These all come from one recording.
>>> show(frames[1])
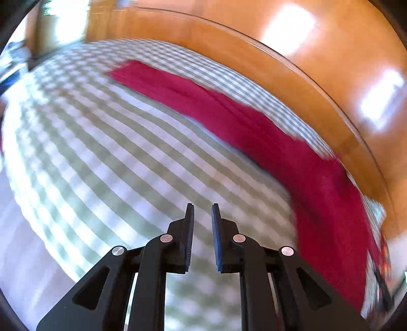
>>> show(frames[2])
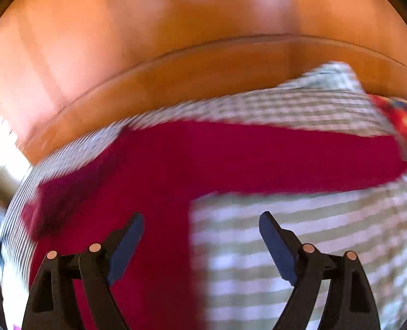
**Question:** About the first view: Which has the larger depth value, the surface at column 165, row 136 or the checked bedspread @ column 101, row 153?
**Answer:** The surface at column 165, row 136

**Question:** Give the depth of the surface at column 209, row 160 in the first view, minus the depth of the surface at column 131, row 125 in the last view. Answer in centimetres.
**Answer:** -23.5 centimetres

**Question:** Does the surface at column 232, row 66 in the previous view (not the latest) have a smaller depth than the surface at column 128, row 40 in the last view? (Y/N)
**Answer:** N

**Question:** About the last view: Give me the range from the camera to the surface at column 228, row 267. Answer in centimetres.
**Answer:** 16.6 centimetres

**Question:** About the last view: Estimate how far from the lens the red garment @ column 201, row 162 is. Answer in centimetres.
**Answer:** 27.1 centimetres

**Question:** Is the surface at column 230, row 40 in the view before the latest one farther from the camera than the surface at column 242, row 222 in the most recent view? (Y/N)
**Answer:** Y

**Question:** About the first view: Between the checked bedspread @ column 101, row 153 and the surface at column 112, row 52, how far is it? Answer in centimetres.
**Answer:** 35.2 centimetres

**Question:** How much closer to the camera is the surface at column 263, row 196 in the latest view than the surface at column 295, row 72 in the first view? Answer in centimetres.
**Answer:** 18.5 centimetres

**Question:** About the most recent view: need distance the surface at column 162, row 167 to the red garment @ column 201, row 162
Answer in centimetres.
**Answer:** 6.4 centimetres

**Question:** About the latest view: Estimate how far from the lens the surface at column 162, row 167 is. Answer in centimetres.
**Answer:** 27.6 centimetres

